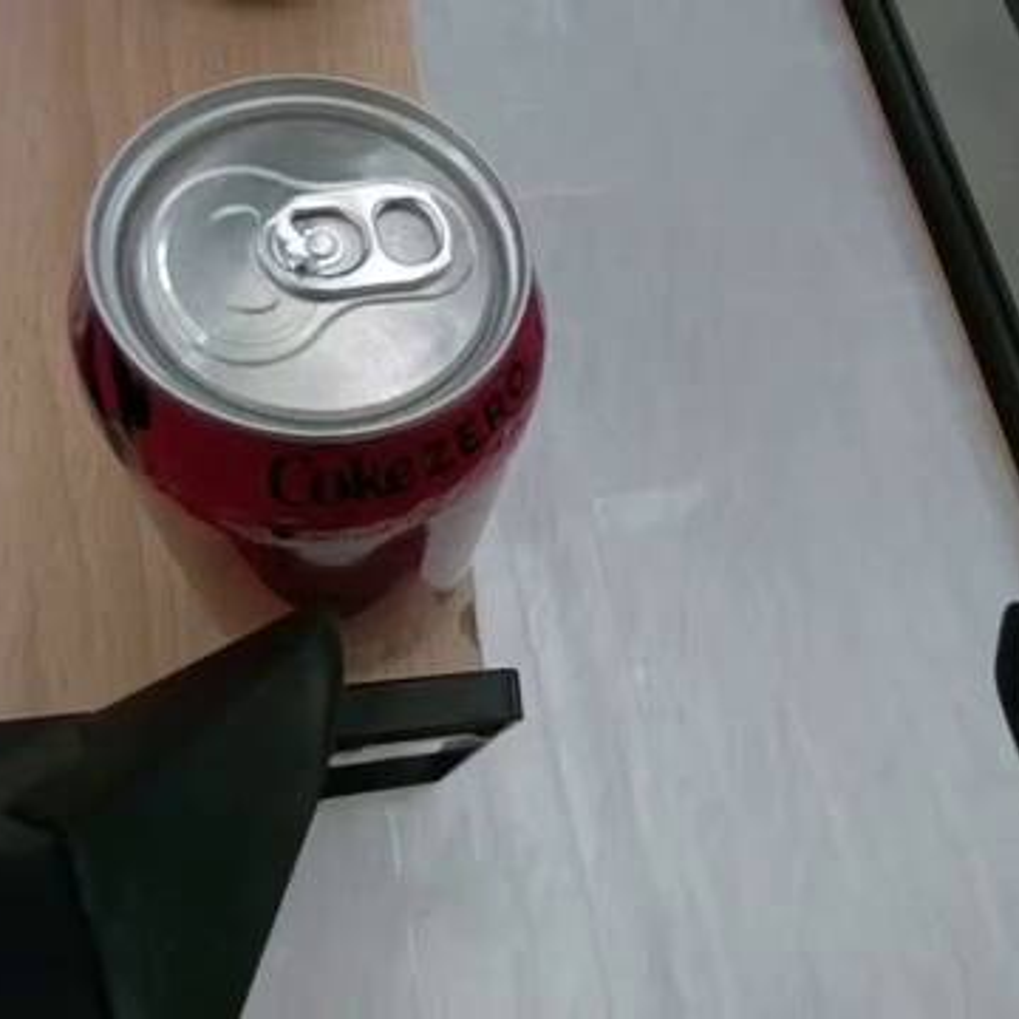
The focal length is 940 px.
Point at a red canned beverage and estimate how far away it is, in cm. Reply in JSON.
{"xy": [309, 321], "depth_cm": 11.4}
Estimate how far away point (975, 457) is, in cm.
47.4
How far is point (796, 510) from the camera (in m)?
0.437
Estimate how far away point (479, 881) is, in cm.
34.7
